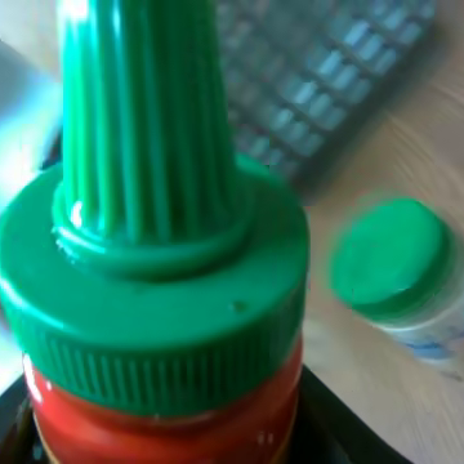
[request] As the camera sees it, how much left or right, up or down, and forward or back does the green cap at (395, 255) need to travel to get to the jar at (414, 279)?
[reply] 0.2 inches to the right, 0.4 inches down, 0.3 inches back.
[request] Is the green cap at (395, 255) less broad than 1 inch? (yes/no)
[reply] No.
